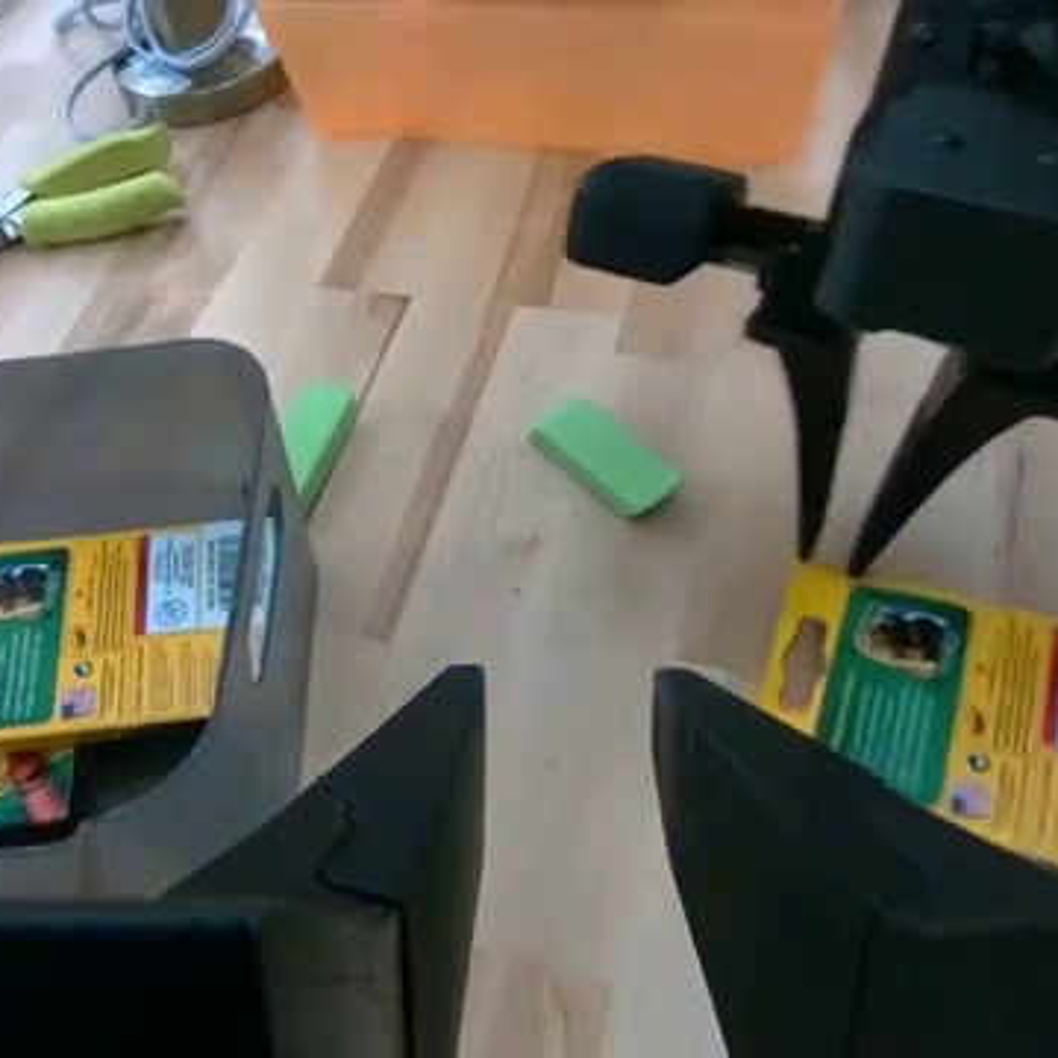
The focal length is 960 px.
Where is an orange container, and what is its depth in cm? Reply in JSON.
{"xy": [680, 77], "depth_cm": 39.4}
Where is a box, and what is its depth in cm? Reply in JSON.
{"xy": [1044, 724], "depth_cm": 24.9}
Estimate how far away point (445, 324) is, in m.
0.380
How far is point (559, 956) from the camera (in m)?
0.243
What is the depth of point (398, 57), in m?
0.422
